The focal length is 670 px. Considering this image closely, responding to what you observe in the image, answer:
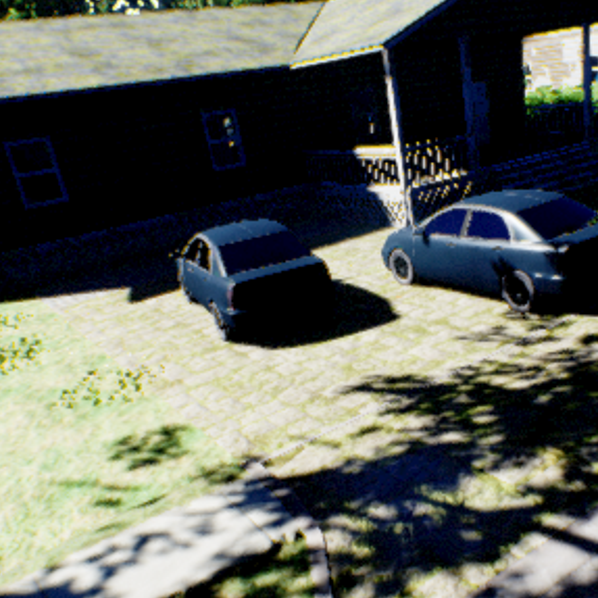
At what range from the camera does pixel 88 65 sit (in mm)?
18415

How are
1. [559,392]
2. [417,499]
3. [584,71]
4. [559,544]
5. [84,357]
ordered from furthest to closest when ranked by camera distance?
[584,71] → [84,357] → [559,392] → [417,499] → [559,544]

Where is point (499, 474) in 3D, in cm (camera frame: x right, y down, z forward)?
(194, 170, 610)

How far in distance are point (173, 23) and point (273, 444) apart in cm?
1838

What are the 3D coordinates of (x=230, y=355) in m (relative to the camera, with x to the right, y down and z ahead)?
(-1.03, 0.94, 10.90)

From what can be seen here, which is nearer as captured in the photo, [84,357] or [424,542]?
[424,542]

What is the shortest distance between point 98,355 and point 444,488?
7750mm

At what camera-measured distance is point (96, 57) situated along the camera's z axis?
19.1 m

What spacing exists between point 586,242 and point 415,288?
376 cm

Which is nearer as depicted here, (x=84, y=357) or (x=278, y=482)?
(x=278, y=482)

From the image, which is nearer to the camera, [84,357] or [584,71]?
[84,357]

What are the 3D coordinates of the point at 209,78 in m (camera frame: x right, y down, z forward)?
(-2.15, -5.61, 18.33)

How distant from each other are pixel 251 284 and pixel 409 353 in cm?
275

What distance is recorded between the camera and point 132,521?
6.61 metres

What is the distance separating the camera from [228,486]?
6878mm

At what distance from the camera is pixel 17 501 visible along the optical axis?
303 inches

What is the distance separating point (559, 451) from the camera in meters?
6.24

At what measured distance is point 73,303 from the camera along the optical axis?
53.0 feet

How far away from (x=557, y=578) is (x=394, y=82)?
14019 millimetres

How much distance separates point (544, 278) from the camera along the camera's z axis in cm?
958

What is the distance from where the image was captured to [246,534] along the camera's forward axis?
19.7 ft

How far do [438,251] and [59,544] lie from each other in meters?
7.54

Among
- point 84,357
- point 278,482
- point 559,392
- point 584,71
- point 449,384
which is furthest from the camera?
point 584,71
